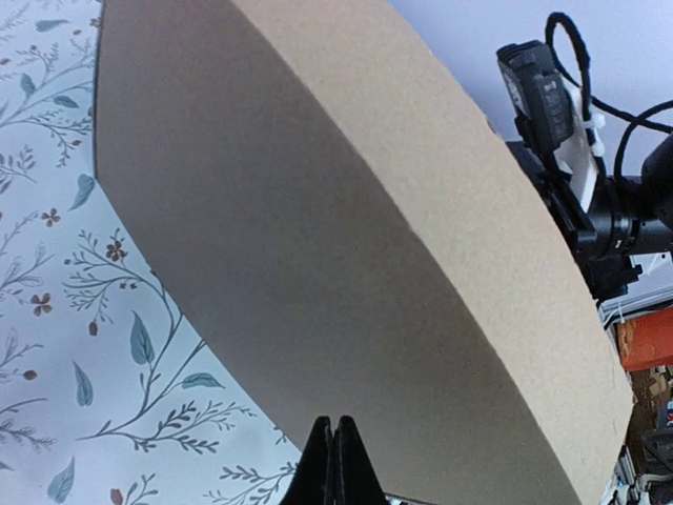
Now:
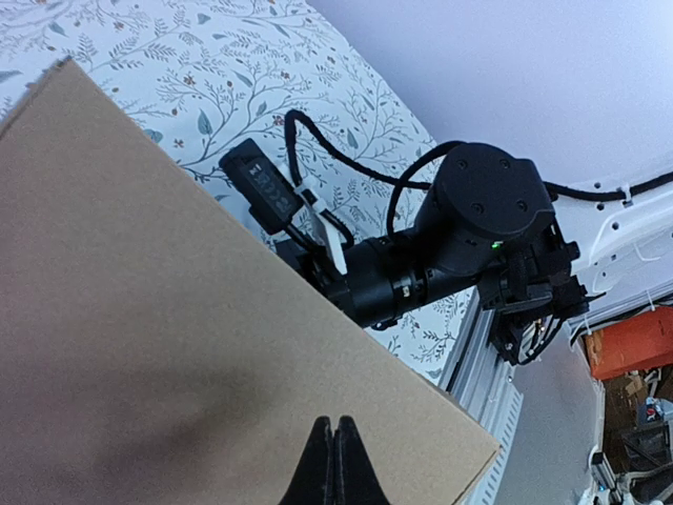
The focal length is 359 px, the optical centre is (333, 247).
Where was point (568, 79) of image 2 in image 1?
[614, 59]
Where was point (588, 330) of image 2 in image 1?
[621, 319]
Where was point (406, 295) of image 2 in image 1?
moved
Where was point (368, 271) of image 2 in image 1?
moved
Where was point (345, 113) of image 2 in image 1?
hidden
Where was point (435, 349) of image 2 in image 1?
hidden
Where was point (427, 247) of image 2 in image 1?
moved
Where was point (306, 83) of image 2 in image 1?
hidden
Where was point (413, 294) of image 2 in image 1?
moved
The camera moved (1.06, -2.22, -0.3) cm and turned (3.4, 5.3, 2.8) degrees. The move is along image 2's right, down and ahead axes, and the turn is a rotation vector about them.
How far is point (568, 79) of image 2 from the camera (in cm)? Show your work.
Match in image 1: (614, 59)
Lens distortion: too large to triangulate
Estimated depth ≈ 46.5 cm
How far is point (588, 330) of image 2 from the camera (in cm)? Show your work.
Match in image 1: (621, 319)
Lens distortion: too large to triangulate
Estimated depth ≈ 64.7 cm
